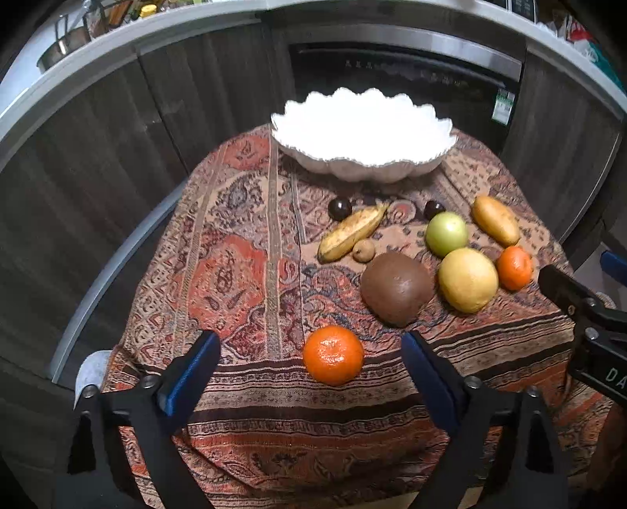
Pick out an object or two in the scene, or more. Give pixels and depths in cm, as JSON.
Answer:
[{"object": "mango", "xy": [496, 219], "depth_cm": 22.2}, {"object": "green apple", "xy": [447, 234], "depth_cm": 21.3}, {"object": "yellow citrus", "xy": [467, 280], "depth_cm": 16.9}, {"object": "small banana", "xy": [353, 233], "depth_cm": 24.0}, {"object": "brown round fruit", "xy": [396, 288], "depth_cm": 17.6}, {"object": "small brown nut-like fruit", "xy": [363, 249], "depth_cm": 23.2}]

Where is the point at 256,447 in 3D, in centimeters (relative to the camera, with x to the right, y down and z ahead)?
(-4.3, 14.6, 15.1)

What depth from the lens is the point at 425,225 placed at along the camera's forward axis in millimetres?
265

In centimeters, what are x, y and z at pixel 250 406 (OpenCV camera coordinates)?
(-4.9, 11.7, 17.2)

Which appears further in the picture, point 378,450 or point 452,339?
point 452,339

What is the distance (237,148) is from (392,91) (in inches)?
15.84

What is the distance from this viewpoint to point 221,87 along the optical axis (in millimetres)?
421

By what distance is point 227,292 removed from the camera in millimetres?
238

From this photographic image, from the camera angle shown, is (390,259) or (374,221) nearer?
(390,259)

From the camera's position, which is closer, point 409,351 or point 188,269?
point 409,351

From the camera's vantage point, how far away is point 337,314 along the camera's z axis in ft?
0.697

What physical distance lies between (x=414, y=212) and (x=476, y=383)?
25.5cm

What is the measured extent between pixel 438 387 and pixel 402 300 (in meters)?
0.108

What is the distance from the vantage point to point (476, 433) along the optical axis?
4.2cm

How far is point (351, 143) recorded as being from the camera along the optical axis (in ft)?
1.214

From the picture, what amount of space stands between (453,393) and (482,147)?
519 mm

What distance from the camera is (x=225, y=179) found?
14.10 inches

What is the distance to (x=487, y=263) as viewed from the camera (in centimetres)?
16.9
